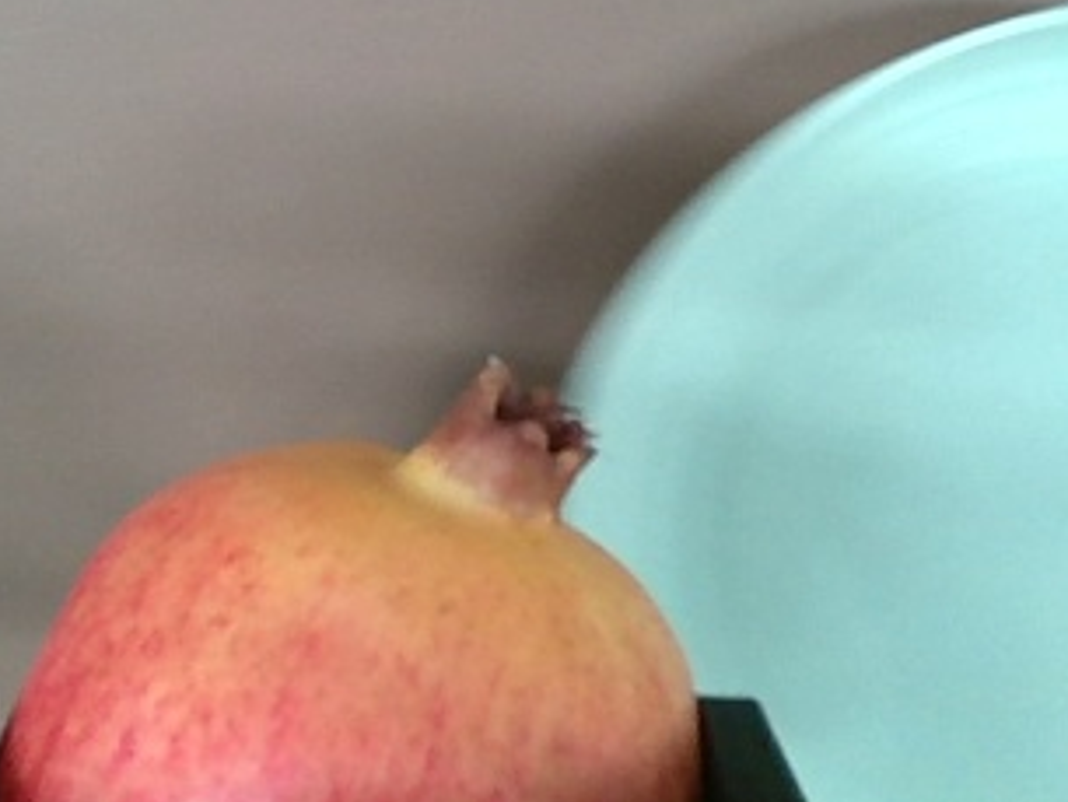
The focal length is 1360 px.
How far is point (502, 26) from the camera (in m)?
0.263
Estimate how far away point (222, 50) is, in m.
0.263
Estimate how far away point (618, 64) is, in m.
0.265
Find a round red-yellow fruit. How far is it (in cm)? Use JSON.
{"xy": [344, 765], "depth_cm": 12.0}
